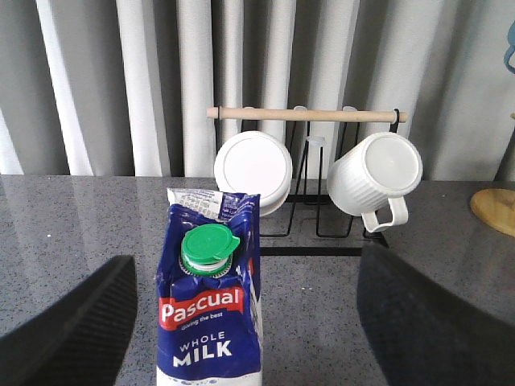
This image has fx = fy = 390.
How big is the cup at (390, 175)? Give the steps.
Actual size ~ 11.0 cm
Edge pixels: (346, 211), (418, 153)
Size in pixels = sqrt((418 - 346)**2 + (211 - 153)**2) = 92 px
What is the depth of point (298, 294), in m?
0.456
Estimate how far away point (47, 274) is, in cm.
46.5
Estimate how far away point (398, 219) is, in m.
0.425
